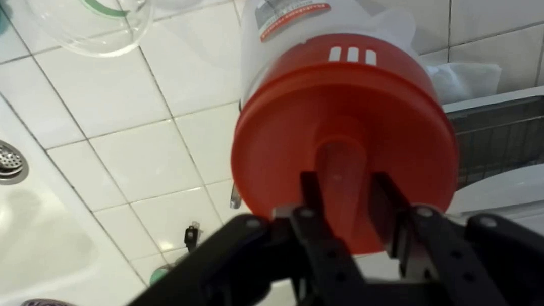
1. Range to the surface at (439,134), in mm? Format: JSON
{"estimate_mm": 163}
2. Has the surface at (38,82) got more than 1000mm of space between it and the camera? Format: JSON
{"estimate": false}
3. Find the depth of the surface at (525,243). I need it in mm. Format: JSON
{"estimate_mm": 107}
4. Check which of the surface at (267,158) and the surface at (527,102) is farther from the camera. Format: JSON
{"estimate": "surface at (527,102)"}
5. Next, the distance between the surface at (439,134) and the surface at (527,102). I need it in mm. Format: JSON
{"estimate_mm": 340}
